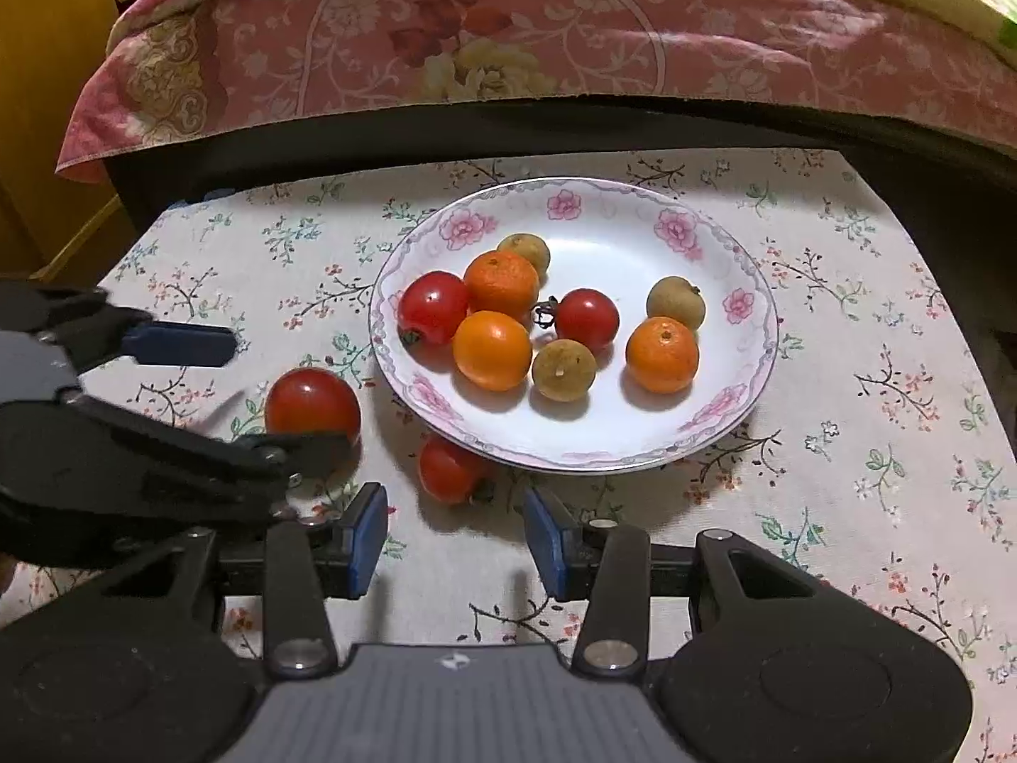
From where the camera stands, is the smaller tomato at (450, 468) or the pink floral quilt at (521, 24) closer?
the smaller tomato
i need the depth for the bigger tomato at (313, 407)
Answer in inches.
7.9 inches
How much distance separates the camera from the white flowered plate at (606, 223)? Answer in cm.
27.9 centimetres
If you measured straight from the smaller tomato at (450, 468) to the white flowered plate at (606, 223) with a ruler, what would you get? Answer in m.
0.170 metres
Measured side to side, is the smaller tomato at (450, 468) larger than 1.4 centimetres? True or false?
true
